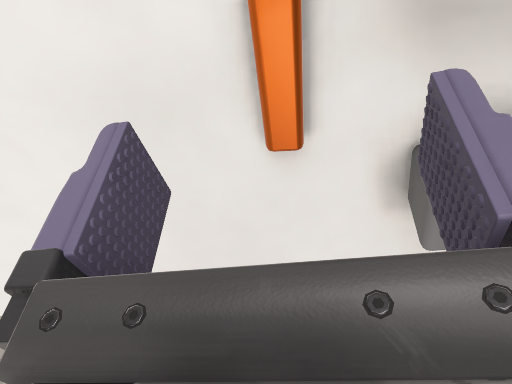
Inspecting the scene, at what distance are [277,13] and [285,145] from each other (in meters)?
0.095

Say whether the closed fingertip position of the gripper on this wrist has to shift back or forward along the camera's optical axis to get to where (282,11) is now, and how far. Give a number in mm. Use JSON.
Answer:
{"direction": "forward", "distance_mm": 60}

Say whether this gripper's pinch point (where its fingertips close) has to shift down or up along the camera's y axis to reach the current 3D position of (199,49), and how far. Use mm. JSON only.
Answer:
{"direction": "up", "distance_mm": 70}

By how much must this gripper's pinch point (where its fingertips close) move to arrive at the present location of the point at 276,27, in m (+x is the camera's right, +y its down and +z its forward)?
(0.003, -0.070, 0.067)

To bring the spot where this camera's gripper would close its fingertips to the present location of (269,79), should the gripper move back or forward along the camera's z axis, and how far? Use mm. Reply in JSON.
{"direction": "forward", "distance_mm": 93}

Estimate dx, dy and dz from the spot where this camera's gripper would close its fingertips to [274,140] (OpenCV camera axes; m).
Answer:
(0.005, -0.019, 0.132)

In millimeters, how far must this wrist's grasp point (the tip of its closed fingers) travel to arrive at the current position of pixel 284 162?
177

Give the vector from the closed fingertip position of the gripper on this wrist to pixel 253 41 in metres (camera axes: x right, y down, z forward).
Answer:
(-0.009, -0.066, 0.077)

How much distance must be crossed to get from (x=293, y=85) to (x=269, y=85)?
1.4 cm

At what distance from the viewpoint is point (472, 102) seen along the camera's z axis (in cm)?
9.4

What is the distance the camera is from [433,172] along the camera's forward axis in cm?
11.5

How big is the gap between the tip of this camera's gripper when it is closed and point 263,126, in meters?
0.131

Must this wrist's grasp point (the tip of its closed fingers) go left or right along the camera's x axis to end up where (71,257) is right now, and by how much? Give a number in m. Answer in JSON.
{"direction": "left", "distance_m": 0.054}

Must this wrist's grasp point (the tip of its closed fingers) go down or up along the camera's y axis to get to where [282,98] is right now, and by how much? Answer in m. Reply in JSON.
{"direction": "up", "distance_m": 0.041}

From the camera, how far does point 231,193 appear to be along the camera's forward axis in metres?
0.341

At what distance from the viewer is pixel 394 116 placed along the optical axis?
0.264 meters

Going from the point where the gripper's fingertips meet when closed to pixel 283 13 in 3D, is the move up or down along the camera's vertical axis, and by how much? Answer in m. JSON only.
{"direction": "up", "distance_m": 0.074}

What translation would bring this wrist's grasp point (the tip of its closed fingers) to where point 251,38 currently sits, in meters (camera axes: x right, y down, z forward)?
(-0.010, -0.074, 0.092)

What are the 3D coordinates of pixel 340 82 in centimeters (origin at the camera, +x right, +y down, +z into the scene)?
(5.5, -7.1, 24.4)
